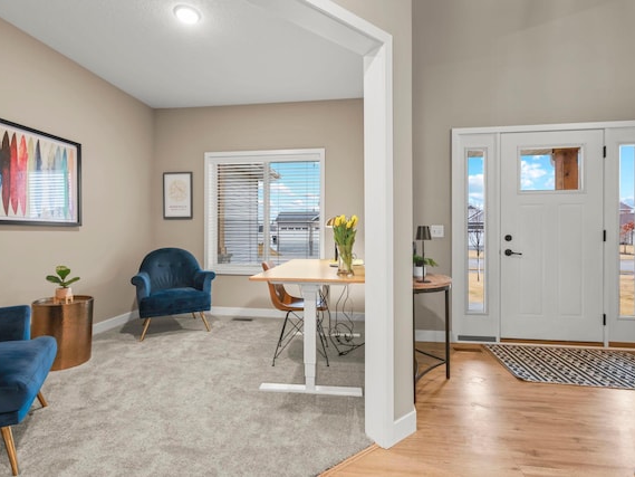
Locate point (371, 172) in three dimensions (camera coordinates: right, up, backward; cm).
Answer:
(29, 36, -190)

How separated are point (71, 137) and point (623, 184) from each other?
216 inches

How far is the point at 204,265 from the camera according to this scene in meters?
4.65

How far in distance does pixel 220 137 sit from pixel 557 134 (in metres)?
3.89

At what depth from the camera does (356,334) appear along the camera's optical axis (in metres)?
3.85

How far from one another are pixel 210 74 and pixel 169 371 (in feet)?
9.75

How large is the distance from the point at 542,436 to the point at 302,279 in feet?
5.30

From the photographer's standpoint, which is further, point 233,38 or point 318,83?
point 318,83

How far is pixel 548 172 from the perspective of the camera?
11.7ft

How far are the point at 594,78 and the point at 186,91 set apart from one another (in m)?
4.34

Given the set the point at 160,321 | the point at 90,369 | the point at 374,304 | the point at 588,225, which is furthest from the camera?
the point at 160,321

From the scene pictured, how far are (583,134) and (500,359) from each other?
2.36m

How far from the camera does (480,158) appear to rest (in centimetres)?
366

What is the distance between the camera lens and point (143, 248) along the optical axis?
4.55m

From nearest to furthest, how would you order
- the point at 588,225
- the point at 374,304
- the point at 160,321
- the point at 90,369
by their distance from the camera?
the point at 374,304 < the point at 90,369 < the point at 588,225 < the point at 160,321

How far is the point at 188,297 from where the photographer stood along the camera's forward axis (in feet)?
12.2

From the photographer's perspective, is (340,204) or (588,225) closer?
(588,225)

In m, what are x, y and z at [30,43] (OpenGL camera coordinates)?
(-2.49, 1.69, -2.97)

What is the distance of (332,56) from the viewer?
3.33 metres

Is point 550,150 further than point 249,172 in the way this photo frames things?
No

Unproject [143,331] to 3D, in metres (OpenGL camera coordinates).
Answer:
(-1.83, -0.97, -3.62)

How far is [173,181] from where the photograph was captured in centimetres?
471

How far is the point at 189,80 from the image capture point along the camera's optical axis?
3850 millimetres
